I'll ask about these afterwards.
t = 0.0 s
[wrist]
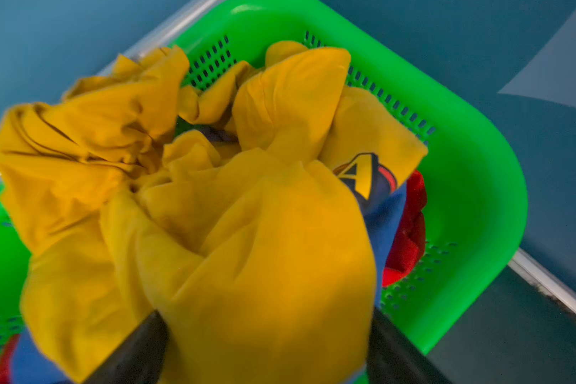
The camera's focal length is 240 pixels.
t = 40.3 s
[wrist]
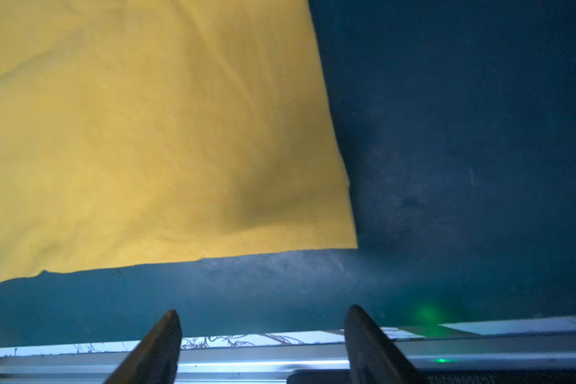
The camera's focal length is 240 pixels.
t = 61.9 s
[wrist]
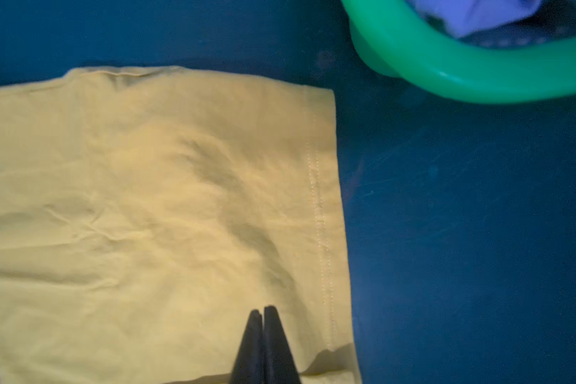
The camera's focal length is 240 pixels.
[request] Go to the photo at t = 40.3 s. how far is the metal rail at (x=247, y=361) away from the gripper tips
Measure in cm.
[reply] about 9.0 centimetres
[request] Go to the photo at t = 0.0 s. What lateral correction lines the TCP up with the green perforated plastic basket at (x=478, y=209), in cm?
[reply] 13.6 centimetres right
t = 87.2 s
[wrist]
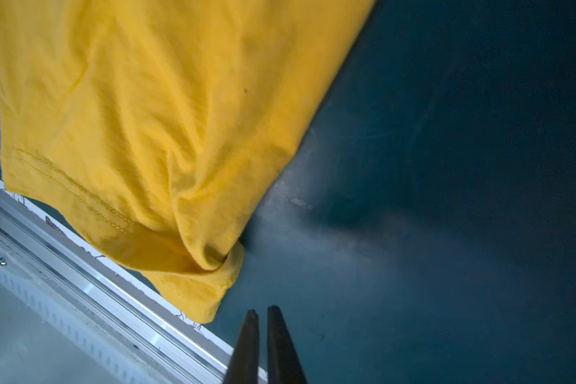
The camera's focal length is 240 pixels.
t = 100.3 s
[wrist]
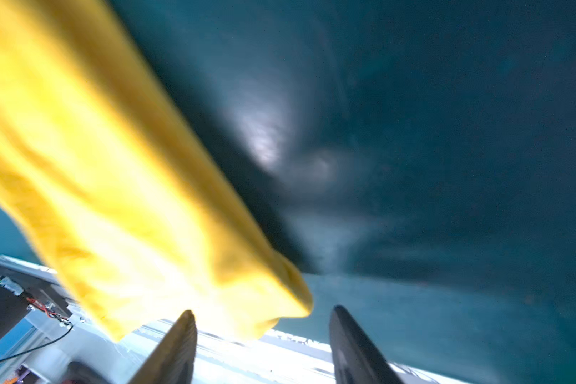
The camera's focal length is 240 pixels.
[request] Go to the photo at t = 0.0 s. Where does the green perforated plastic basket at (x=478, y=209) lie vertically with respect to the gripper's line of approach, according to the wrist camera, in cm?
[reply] 1.2 centimetres up
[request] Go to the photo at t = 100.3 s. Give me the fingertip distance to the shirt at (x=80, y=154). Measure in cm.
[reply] about 9.1 centimetres
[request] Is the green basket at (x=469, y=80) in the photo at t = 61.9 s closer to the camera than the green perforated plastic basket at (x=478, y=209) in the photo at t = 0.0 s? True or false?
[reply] true
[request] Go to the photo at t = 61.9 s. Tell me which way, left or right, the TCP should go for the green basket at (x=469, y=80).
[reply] right
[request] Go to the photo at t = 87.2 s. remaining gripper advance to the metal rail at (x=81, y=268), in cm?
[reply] about 10.5 centimetres
